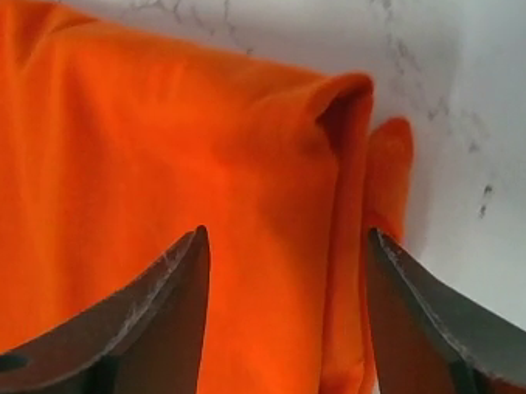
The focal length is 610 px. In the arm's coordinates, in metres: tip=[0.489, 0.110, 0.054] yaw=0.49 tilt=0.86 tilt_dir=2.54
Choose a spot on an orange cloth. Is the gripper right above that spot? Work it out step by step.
Orange cloth: pixel (59, 140)
Where the gripper would land: (309, 237)
Offset right in the image ≈ -0.090 m
Offset up in the image ≈ 0.023 m
Image right, in the arm's axes = (cos(yaw), sin(yaw)) = (cos(0.49), sin(0.49)) = (0.882, 0.471)
Image up, in the arm's axes = (-sin(yaw), cos(yaw)) = (-0.471, 0.882)
Move = offset right × image right + offset up × image up = -0.090 × (0.882, 0.471) + 0.023 × (-0.471, 0.882) = (-0.090, -0.022) m
Goal = tip + move = (0.489, 0.110) + (-0.090, -0.022) = (0.399, 0.088) m
Distance to move = √((-0.090)² + (-0.022)²) = 0.093 m
Lined up (within 0.02 m)? 0.093 ≥ 0.02, so no
